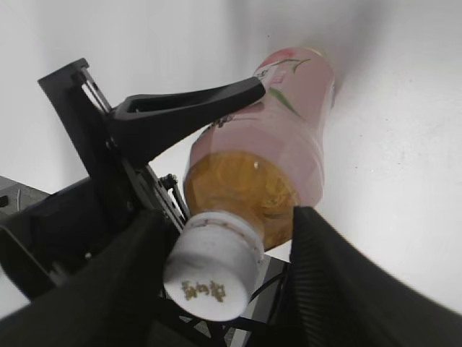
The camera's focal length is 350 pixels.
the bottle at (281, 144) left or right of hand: Right.
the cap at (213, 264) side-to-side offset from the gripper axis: Left by 5mm.
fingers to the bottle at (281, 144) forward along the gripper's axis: 36mm.
